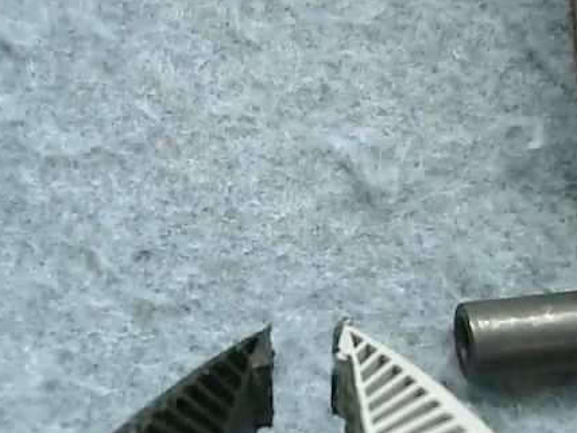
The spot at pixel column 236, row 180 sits 15.9 cm from the camera.
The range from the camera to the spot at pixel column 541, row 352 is 12.8 cm.
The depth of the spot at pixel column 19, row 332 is 15.2 cm.
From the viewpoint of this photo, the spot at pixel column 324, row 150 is 15.9 cm away.
